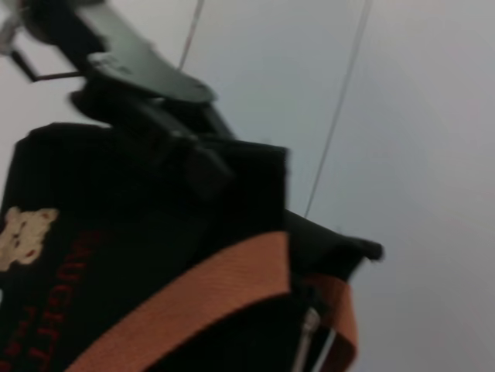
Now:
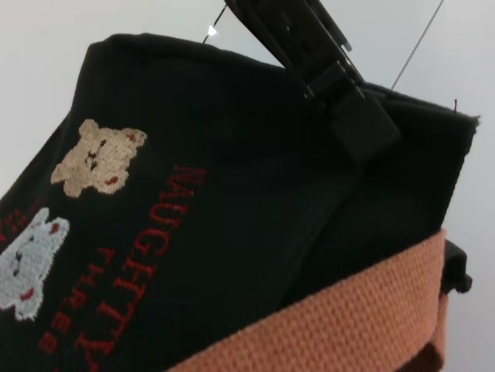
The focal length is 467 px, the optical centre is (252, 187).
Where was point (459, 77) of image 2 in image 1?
[409, 75]
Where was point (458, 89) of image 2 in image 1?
[410, 87]
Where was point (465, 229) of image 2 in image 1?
[436, 216]
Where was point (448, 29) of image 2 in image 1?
[393, 32]
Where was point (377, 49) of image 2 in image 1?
[333, 62]
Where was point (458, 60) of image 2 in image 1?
[406, 59]
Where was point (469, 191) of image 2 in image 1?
[434, 180]
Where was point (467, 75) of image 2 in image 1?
[416, 72]
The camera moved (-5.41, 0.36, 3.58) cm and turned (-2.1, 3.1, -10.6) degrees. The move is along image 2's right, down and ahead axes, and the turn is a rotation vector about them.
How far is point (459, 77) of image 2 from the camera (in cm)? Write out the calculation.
Match in image 1: (409, 75)
Lens distortion: small
With the camera's turn undone = (409, 75) rotated by (2.1, -3.1, 10.6) degrees = (402, 87)
Disparity in x = 402 − 459 = -57 px
Pixels from centre = 402 − 252 = 150 px
Depth = (focal length × move right − pixels from centre × move ahead) / disparity = (467 × (-5.41) − 150 × 3.58) / (-57) = (-2526.47 − 537) / (-57) = -3063.47 / (-57) = 53.7 cm
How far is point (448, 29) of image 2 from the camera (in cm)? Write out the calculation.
Match in image 1: (393, 32)
Lens distortion: small
With the camera's turn undone = (393, 32) rotated by (2.1, -3.1, 10.6) degrees = (395, 42)
Disparity in x = 395 − 448 = -53 px
Pixels from centre = 395 − 252 = 143 px
Depth = (focal length × move right − pixels from centre × move ahead) / disparity = (467 × (-5.41) − 143 × 3.58) / (-53) = (-2526.47 − 511.94) / (-53) = -3038.41 / (-53) = 57.3 cm
